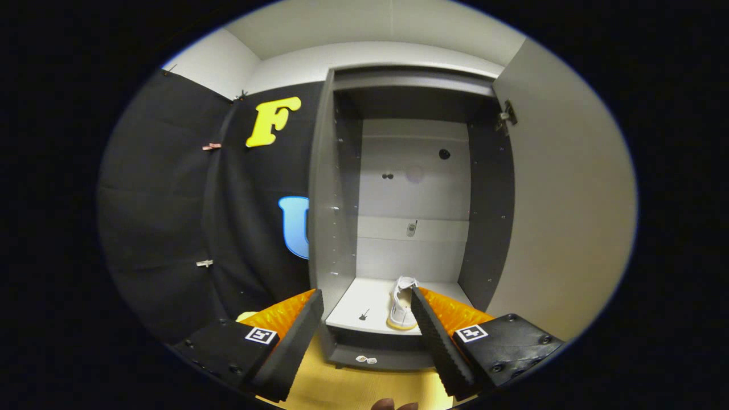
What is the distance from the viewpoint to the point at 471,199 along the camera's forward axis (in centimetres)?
50.3

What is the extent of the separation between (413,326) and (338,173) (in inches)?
16.02

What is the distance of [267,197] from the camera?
0.714 metres

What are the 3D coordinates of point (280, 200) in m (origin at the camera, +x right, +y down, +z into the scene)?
(-0.370, -0.055, 0.711)

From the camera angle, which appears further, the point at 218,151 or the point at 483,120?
the point at 218,151

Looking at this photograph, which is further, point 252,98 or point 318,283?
point 252,98

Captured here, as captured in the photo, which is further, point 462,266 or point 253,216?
point 253,216

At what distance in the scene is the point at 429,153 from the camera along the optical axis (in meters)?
0.530

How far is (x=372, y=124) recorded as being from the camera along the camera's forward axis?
554mm

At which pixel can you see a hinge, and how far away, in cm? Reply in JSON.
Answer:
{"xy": [506, 116], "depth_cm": 24.6}

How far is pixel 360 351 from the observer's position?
15.51 inches

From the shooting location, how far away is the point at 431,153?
1.735 ft

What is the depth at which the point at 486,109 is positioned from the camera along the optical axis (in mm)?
333

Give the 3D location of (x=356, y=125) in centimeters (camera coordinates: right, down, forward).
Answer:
(-3.8, -29.0, 49.0)

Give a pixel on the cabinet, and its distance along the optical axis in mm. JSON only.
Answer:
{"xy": [335, 188], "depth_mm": 380}

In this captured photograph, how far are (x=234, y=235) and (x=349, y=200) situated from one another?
650 millimetres

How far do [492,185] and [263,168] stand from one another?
0.839 meters

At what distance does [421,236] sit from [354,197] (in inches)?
9.33

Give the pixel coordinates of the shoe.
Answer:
(401, 304)

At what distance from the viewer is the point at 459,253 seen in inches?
20.52

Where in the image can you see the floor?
(353, 386)
